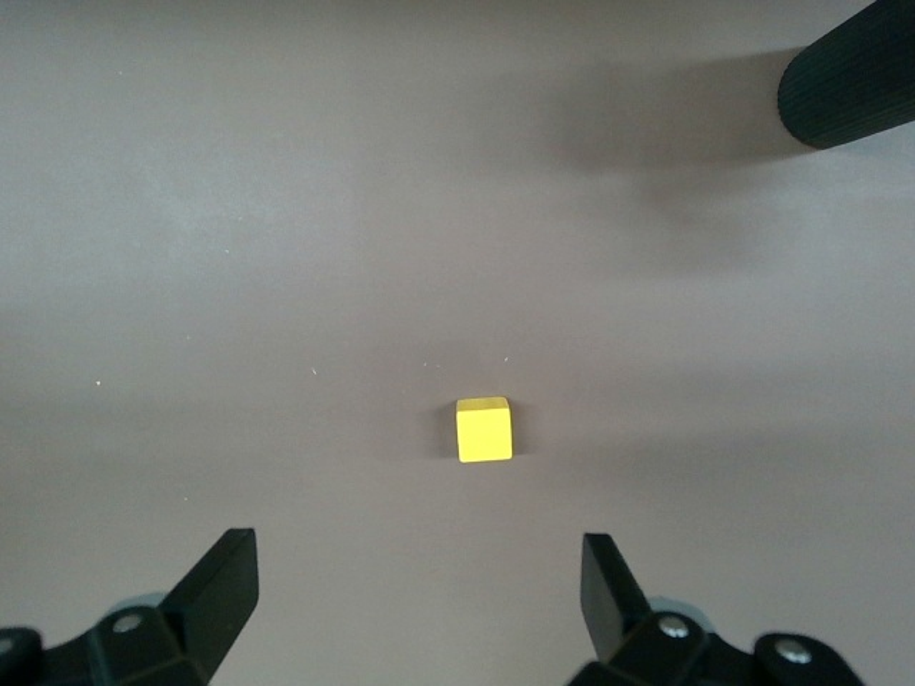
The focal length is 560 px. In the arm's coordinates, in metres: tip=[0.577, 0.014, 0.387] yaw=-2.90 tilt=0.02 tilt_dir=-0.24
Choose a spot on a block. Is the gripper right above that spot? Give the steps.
Block: at (483, 428)
Going straight down, the gripper lands at: (453, 363)
Gap right in the image ≈ 0.028 m
Gap up in the image ≈ -0.052 m
Image right, in the arm's axes = (cos(yaw), sin(yaw)) = (cos(-2.90), sin(-2.90)) = (-0.971, -0.239)
Image up, in the arm's axes = (-sin(yaw), cos(yaw)) = (0.239, -0.971)
Move = gap right × image right + gap up × image up = 0.028 × (-0.971, -0.239) + (-0.052) × (0.239, -0.971) = (-0.040, 0.044) m
New position = tip + move = (0.577, 0.014) + (-0.040, 0.044) = (0.537, 0.058) m
Length of the move = √((-0.040)² + 0.044²) = 0.059 m
Lined up (within 0.02 m)? 0.059 ≥ 0.02, so no
